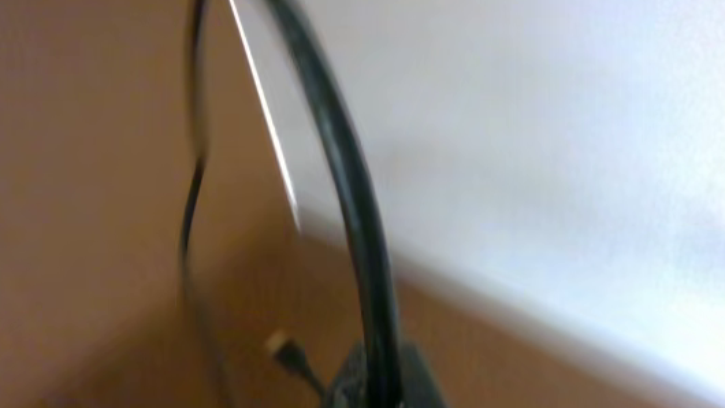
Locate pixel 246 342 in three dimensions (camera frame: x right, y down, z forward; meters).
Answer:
(-0.114, 0.138, 0.448)

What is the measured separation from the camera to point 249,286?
1.685 feet

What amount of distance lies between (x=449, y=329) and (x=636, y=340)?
0.165 m

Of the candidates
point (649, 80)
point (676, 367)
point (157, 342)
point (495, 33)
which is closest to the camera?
point (649, 80)

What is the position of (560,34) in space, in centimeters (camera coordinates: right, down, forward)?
(11.5, -9.9, 25.1)

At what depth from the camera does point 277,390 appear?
401 mm

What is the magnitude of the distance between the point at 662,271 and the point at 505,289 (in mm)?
129

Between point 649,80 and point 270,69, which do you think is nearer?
point 649,80

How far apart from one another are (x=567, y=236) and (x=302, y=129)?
0.945 feet

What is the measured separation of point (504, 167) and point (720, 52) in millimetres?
144

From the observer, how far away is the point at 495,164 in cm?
32.4

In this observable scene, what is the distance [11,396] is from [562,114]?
490mm

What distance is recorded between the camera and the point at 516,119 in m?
0.296

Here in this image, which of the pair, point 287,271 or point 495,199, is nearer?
point 495,199

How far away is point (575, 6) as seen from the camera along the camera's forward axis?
0.784 feet

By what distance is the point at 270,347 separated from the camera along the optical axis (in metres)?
0.440

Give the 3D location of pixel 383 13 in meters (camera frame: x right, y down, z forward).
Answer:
(0.016, -0.141, 0.328)

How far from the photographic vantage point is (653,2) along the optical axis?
0.214m

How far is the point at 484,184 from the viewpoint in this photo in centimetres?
34.0

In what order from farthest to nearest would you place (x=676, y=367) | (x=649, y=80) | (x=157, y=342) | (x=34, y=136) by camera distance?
(x=157, y=342)
(x=34, y=136)
(x=676, y=367)
(x=649, y=80)

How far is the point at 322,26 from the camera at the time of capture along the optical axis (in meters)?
0.376

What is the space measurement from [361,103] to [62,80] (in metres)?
0.232

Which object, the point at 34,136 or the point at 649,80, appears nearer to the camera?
the point at 649,80
